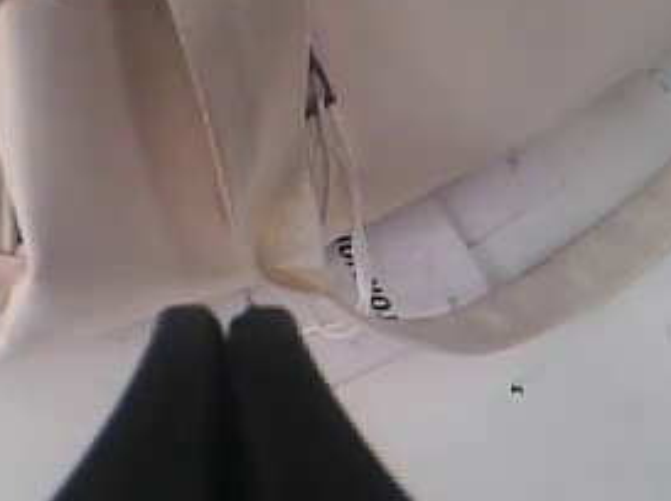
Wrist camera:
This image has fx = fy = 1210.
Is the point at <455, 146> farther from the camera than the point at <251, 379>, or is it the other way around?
the point at <455, 146>
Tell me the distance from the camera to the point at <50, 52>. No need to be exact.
around 21 centimeters
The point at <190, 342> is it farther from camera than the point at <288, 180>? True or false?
false
